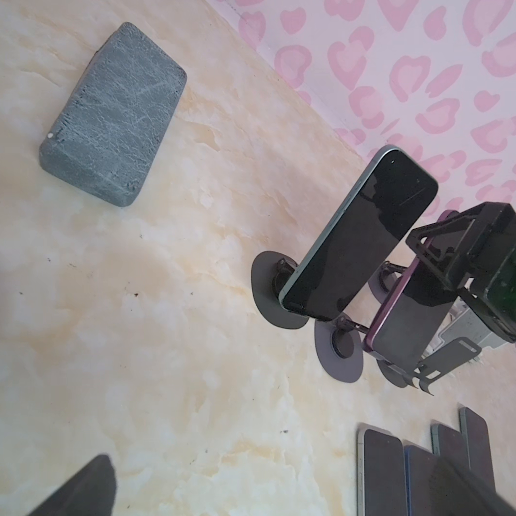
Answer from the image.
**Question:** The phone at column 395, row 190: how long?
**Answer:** Roughly 14.4 cm.

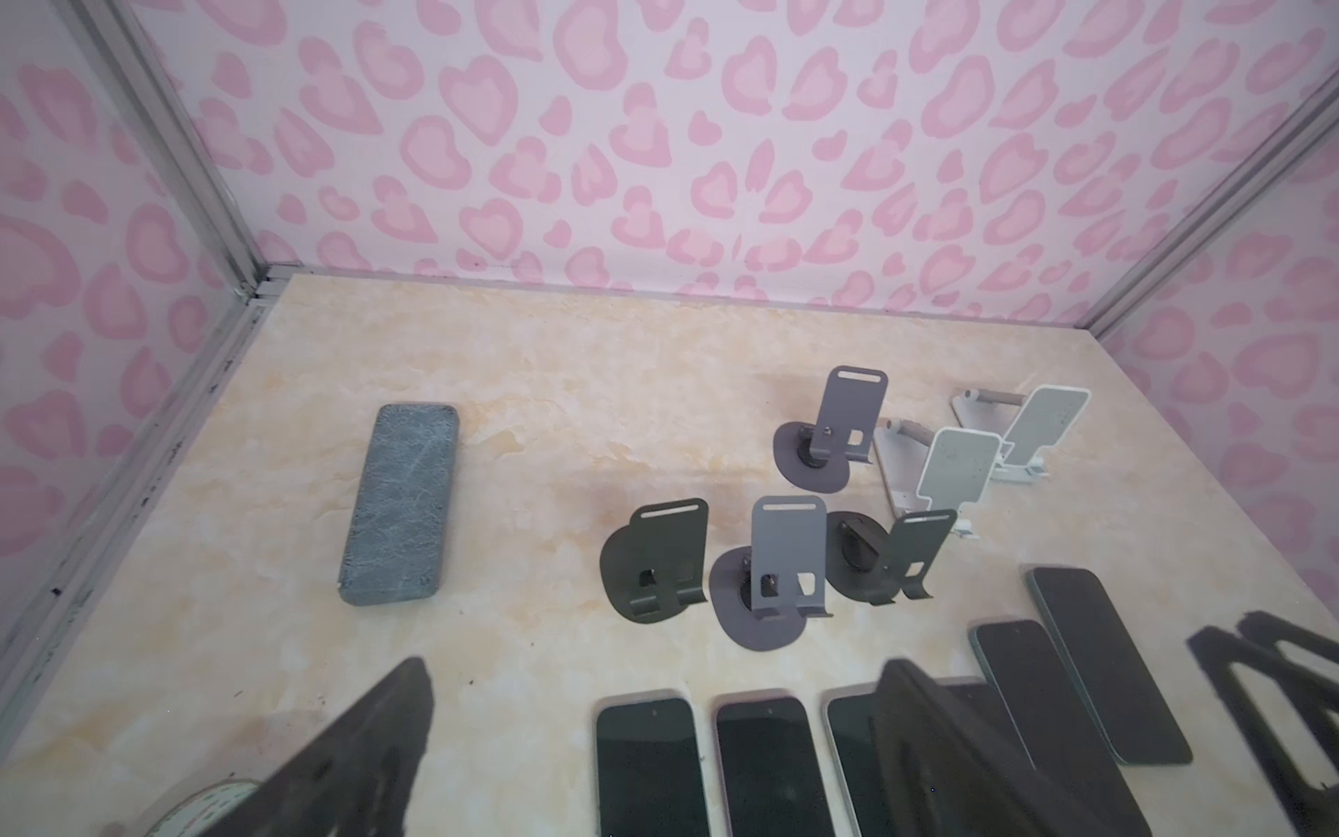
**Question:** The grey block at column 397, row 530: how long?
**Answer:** Roughly 16.1 cm.

